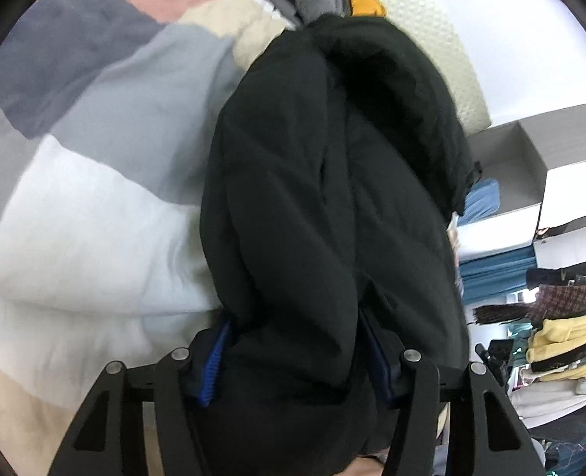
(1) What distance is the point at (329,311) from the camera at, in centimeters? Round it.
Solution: Its depth is about 8 centimeters.
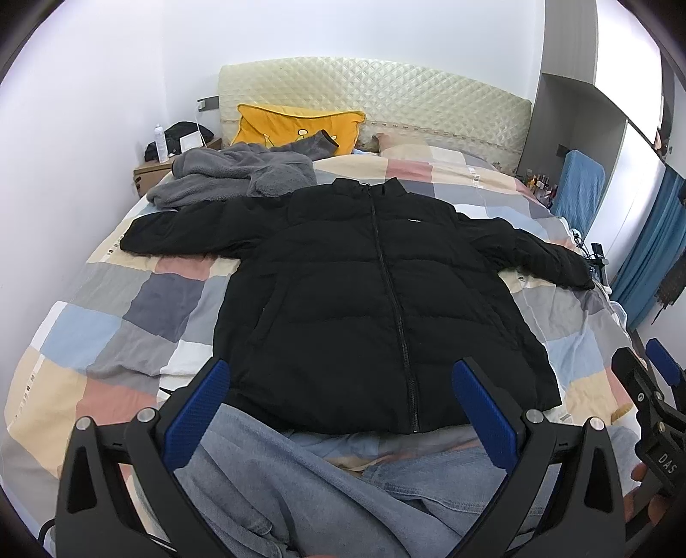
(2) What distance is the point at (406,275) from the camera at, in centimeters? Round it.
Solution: Its depth is about 46 centimeters.
